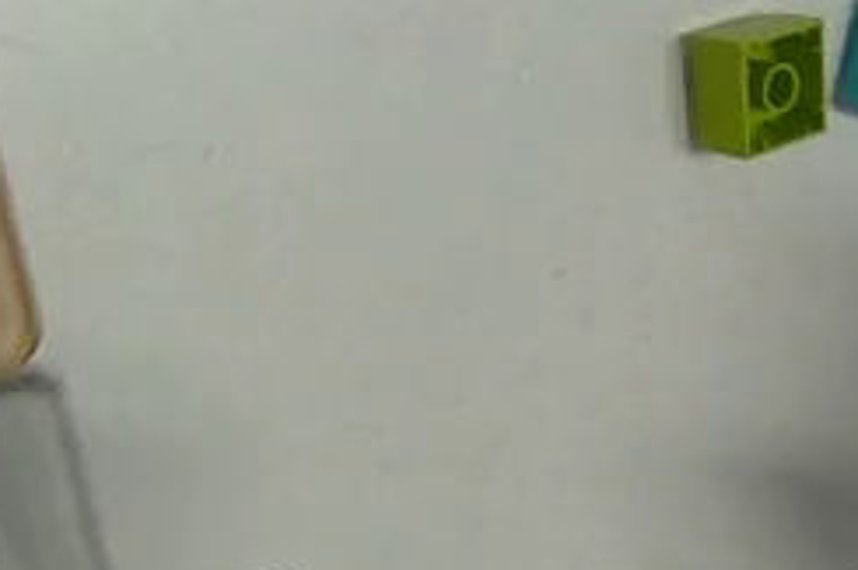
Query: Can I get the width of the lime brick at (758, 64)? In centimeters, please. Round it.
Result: about 4 centimeters
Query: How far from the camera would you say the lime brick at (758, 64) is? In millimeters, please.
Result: about 368 millimeters
